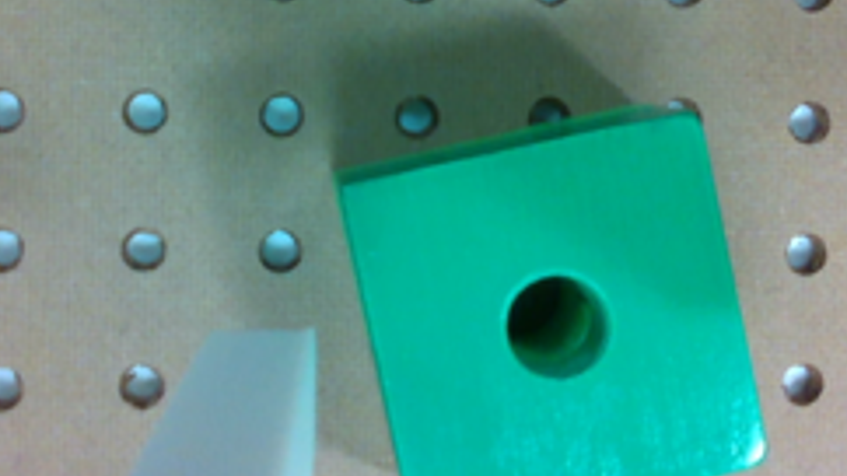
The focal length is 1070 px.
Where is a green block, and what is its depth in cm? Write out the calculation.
Location: (533, 362)
Edge pixels: (375, 358), (734, 278)
Size in pixels = sqrt((734 - 375)**2 + (358 - 278)**2) = 368 px
Real size ~ 6.0 cm
Depth = focal length * real size / size in pixels = 1070 * 6.0 / 368 = 17.4 cm
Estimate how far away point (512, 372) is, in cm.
17.2
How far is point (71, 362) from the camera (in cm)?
19.7
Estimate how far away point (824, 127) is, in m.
0.21
